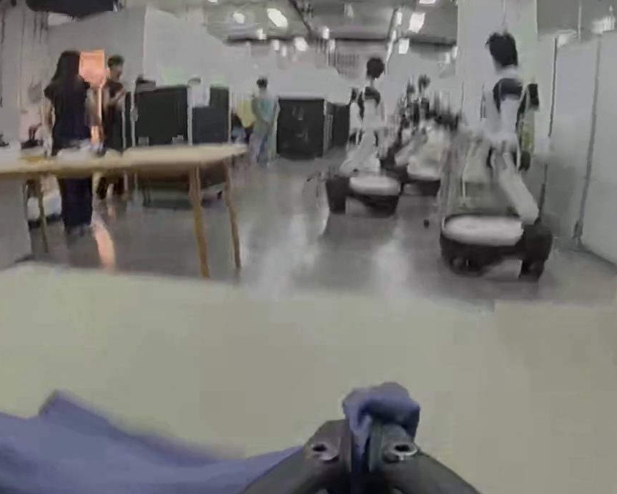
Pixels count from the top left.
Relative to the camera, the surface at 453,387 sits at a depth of 658 millimetres.
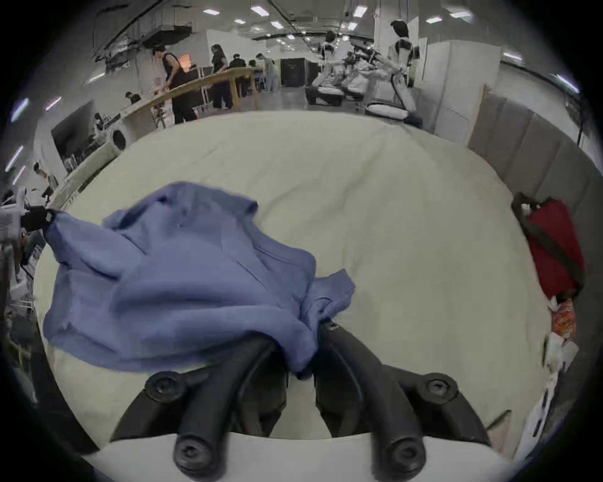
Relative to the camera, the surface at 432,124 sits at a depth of 1926 millimetres.
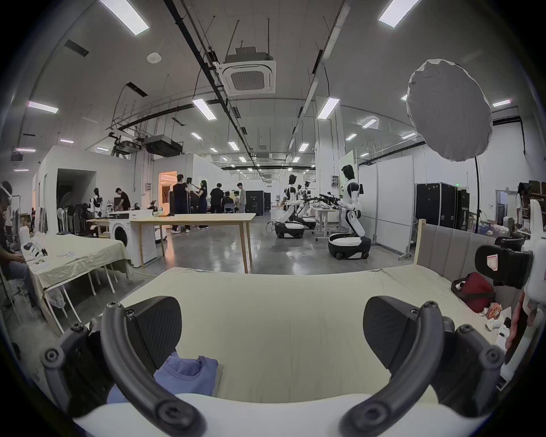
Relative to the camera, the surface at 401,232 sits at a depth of 2285 millimetres.
